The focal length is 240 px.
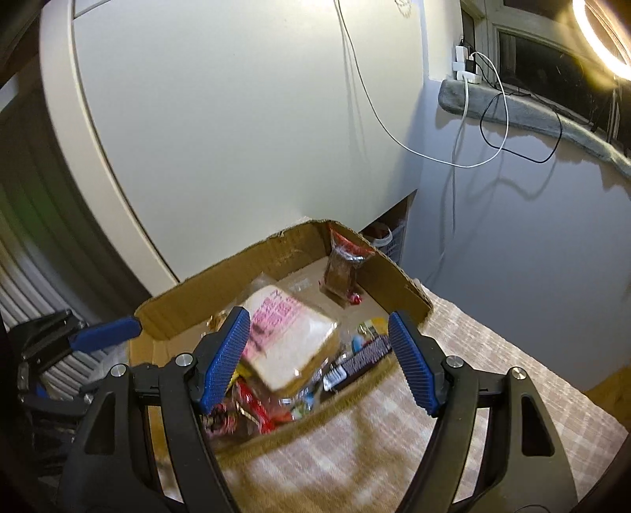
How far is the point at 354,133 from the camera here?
0.390 m

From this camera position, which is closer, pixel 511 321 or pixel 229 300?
pixel 229 300

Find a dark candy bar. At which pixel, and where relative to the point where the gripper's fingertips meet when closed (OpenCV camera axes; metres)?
(361,355), offset (0.033, 0.045, 0.044)

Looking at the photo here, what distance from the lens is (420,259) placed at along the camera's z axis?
0.792m

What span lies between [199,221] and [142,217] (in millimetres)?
77

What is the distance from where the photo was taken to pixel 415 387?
7.4 centimetres

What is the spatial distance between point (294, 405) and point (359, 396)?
0.202 ft

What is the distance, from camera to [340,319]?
0.800 ft

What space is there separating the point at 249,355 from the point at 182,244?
0.179m

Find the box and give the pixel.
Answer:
[398,276]

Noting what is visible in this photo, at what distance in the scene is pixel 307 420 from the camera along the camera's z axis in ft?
0.425

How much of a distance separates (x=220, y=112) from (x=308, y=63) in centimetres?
14.2

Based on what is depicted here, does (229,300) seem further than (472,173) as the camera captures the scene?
No

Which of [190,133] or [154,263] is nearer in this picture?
[190,133]

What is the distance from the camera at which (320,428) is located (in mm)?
170

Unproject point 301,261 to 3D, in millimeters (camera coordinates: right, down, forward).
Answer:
(-19, 14, 298)

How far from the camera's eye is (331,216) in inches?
18.01

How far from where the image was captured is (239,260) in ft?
0.835

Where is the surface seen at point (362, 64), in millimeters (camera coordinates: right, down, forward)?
(76, -310, 317)
